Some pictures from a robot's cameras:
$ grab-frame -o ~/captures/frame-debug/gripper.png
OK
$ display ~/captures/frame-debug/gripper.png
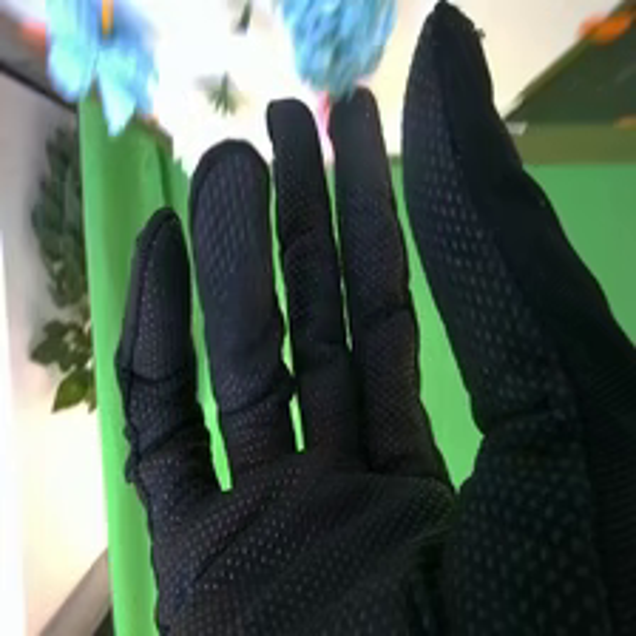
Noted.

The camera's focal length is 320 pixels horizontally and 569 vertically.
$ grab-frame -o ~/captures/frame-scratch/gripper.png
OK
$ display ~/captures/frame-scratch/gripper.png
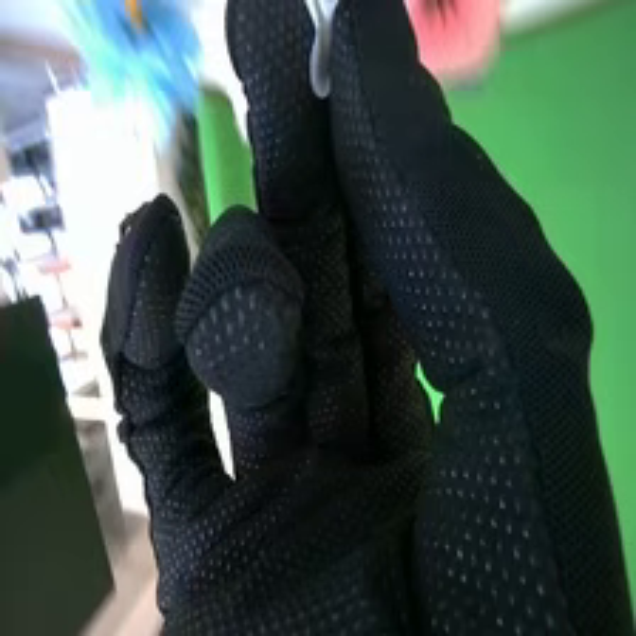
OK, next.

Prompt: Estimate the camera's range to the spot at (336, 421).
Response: approx. 10 cm

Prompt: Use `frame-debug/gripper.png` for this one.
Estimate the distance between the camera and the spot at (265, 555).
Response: approx. 8 cm

